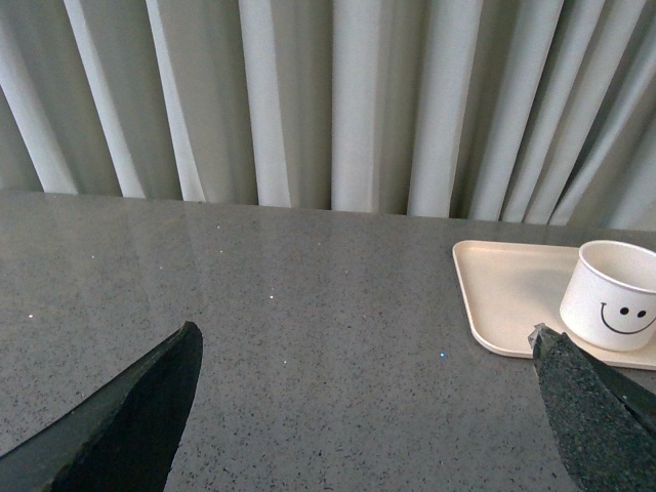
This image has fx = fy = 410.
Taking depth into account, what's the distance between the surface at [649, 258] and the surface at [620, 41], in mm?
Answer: approx 291 mm
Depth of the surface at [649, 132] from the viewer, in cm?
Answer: I'd estimate 58.3 cm.
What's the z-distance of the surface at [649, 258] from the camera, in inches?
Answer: Looks like 16.4 in.
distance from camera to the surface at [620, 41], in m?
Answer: 0.511 m from the camera.
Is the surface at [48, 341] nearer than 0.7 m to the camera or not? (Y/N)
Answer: Y
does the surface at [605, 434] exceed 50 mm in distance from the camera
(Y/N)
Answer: Y
